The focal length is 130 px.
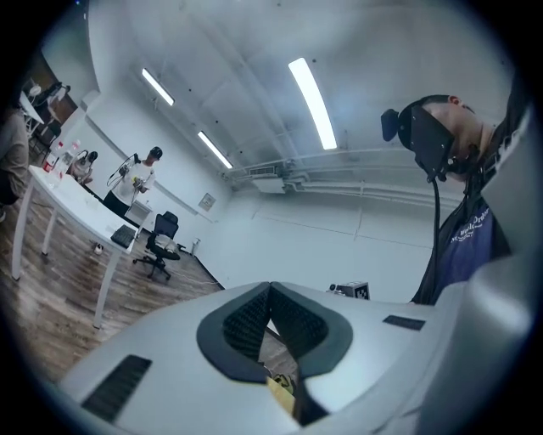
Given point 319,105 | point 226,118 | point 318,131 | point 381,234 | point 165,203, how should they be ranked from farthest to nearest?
point 165,203, point 226,118, point 381,234, point 318,131, point 319,105

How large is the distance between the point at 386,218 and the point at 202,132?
15.482 ft

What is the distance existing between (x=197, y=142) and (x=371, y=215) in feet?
18.541

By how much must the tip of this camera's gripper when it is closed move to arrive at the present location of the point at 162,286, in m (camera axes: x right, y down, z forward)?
(-1.874, 1.155, 1.460)

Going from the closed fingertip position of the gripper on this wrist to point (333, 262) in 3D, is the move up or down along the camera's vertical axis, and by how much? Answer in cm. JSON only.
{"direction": "down", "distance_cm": 87.0}

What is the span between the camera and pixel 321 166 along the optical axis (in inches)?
110.97

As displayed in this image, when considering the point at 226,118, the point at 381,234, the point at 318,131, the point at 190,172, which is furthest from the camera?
the point at 190,172

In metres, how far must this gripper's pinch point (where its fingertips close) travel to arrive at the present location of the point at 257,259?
3.220

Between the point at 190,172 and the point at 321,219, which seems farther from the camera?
the point at 190,172

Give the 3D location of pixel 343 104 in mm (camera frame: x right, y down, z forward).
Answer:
(1292, -2067, 1765)

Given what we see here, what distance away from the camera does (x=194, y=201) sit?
4416 mm

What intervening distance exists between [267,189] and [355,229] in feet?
8.633

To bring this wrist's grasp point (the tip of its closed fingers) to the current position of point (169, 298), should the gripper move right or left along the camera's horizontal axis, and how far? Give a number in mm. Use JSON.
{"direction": "left", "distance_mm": 1605}

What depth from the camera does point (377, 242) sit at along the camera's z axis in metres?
1.993

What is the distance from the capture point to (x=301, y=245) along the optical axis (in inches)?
108.20

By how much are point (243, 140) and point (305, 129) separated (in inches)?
72.11

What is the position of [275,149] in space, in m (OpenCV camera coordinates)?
(0.039, -1.810, 3.296)

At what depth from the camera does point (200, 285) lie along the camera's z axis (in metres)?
2.589

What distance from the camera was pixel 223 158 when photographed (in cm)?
339.1

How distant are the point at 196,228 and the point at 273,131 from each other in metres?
4.379

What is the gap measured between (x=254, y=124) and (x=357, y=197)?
10.067 ft

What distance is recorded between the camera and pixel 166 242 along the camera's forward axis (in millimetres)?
2008

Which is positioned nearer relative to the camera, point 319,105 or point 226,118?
point 319,105

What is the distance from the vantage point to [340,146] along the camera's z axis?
8.324 feet

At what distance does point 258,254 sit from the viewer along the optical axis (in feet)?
10.441

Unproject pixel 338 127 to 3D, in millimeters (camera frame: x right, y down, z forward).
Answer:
(1359, -1818, 2205)
